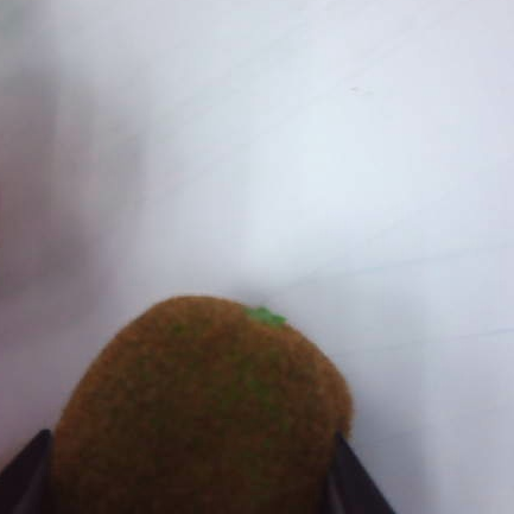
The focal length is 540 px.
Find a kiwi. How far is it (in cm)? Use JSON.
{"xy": [209, 410], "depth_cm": 8.9}
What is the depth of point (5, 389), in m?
0.150
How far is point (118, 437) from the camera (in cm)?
8.8
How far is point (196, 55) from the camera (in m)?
0.150
